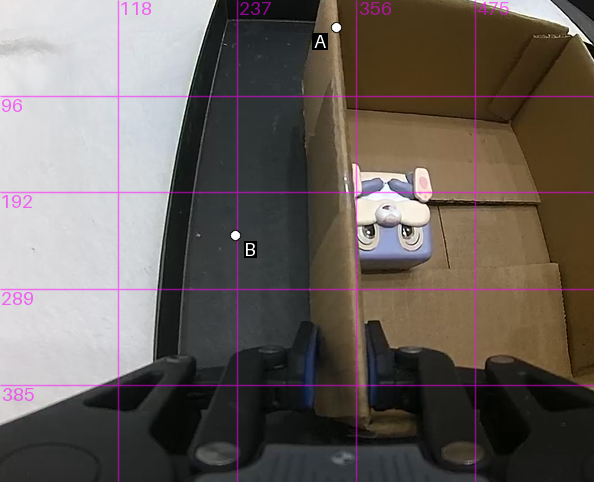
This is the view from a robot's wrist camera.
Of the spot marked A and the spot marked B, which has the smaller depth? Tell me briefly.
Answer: the spot marked A
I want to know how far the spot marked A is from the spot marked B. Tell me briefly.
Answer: Close to 0.12 m.
